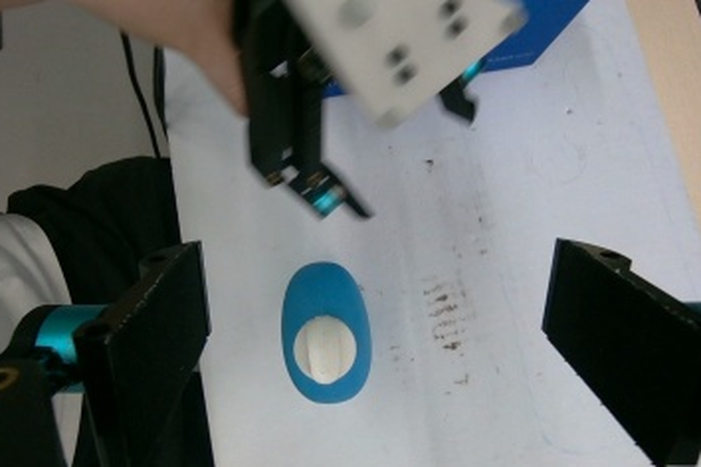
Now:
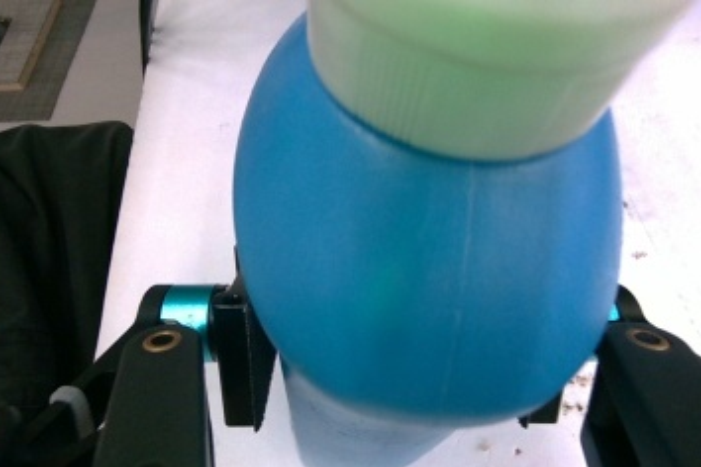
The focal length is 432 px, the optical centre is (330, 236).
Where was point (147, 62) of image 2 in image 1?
[166, 127]
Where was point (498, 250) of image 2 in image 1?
[368, 361]
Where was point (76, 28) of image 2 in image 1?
out of view
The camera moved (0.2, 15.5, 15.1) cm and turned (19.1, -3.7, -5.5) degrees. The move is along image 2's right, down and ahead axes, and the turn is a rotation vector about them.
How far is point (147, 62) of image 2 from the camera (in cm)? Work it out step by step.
Match in image 1: (166, 127)
Lens distortion: small
With the camera's turn undone = (166, 127) rotated by (-19.1, 3.7, 5.5) degrees = (206, 261)
Disparity in y = 261 - 62 = 199 px
Pixels from centre = 261 - 236 = 25 px
Depth = (focal length * move down - pixels from centre * move ahead) / disparity = (432 * 15.5 - 25 * 15.1) / 199 = (6696 - 377.5) / 199 = 6318.5 / 199 = 31.8 cm
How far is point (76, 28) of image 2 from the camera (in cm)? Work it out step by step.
Match in image 1: out of view, so can't triangulate
Depth ~ 139.8 cm
